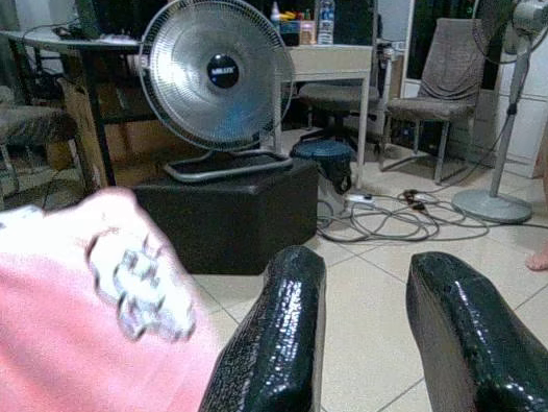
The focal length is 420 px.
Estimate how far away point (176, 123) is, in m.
1.163
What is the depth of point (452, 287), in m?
0.075
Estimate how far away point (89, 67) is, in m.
1.151
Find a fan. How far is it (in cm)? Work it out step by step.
Position in the image: (217, 85)
Edge pixels: (147, 97), (292, 70)
Span in pixels = √((292 - 147)² + (97 - 70)²) = 147 px
Actual span ≈ 42.1 cm
Distance from the camera = focal length × actual span / span in pixels = 420 × 42.1 / 147 = 120.3 cm
